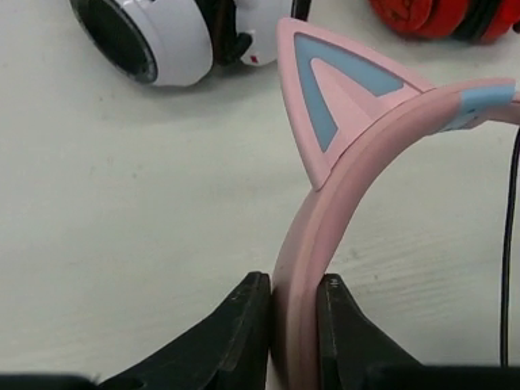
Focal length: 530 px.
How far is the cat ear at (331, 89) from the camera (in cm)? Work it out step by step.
Physical size: about 4.0 cm
Edges: (278, 28), (366, 129)
Apparent size = sqrt((366 - 278)^2 + (129 - 28)^2) = 134 px
Depth = focal length * physical size / apparent size = 530 * 4.0 / 134 = 15.8 cm
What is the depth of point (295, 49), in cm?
15.5
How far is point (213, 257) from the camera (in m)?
0.317
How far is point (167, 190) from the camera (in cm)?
32.5
